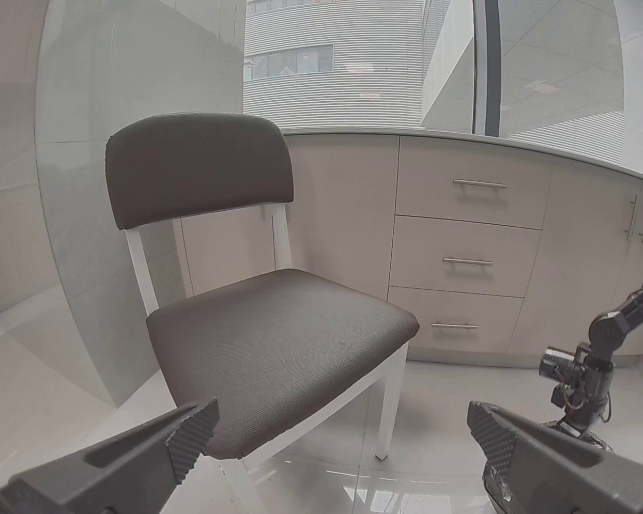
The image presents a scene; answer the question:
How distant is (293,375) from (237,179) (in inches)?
16.33

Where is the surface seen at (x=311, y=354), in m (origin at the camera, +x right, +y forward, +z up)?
(-0.014, 0.338, -0.127)

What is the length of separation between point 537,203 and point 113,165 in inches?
39.57

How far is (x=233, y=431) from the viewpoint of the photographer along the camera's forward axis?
0.221 meters

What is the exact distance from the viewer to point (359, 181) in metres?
0.747

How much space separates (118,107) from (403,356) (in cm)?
101.1

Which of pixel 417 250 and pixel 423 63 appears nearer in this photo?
pixel 417 250

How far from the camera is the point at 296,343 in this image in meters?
0.361

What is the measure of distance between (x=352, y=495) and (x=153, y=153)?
32.80 inches

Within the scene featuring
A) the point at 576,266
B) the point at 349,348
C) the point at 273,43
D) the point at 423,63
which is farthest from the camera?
the point at 273,43

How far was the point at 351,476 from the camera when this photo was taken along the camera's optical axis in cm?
53.2

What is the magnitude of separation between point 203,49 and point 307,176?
2.621 feet

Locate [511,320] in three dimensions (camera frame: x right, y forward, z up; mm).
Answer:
(633, 748, -207)

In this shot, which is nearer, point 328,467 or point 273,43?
point 328,467

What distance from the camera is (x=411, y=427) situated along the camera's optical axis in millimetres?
661

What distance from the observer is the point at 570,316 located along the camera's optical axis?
68.1 centimetres

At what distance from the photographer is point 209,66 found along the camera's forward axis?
3.214 feet

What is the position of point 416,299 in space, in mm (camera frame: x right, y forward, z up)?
(302, 813, -134)

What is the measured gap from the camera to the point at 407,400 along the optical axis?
2.508 ft

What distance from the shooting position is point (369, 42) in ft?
3.432

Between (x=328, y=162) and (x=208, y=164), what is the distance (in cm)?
36.6

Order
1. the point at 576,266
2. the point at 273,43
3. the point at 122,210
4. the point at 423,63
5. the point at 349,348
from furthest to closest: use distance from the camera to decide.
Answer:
the point at 273,43, the point at 423,63, the point at 576,266, the point at 122,210, the point at 349,348

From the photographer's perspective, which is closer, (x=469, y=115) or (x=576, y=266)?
(x=576, y=266)
